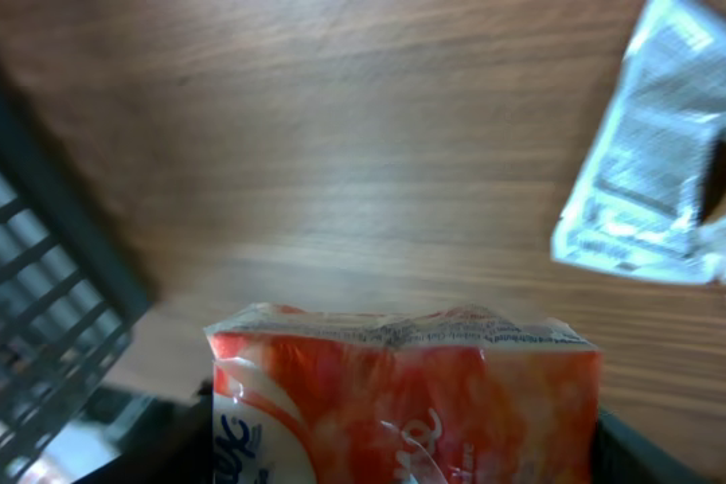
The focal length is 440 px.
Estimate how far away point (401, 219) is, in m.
0.28
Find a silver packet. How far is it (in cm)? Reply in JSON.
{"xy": [705, 92], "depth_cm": 17.8}
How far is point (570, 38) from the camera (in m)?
0.19
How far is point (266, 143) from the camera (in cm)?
28.1
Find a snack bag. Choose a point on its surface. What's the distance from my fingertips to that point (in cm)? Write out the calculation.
Where the fingertips would meet: at (399, 400), depth ~ 9.5 cm
Snack bag: at (441, 397), depth ~ 7.2 cm
Forward = object depth - fingertip depth = 7.2 - 9.5 = -2.3 cm
Right of the fingertips ~ 0.7 cm
Down from the fingertips ~ -0.9 cm
Total distance = sqrt(forward**2 + right**2 + down**2) = sqrt((-2.3)**2 + 0.7**2 + (-0.9)**2) = 2.6 cm
